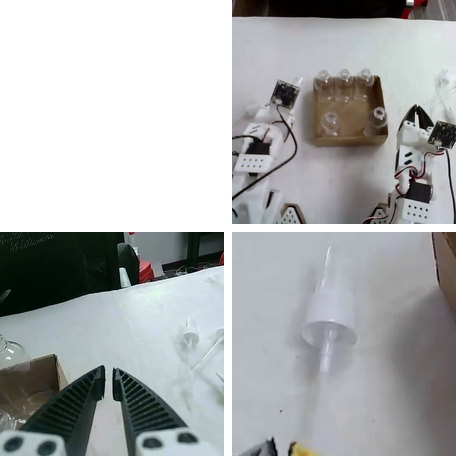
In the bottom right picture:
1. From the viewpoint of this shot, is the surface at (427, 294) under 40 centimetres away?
Yes.
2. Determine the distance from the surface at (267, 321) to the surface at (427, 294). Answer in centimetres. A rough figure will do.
7 centimetres.
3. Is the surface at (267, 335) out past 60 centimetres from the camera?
No.
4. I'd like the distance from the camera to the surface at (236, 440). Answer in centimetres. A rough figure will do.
21 centimetres.
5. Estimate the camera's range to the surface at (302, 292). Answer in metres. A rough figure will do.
0.24 metres.
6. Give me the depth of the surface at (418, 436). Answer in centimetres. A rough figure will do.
19 centimetres.
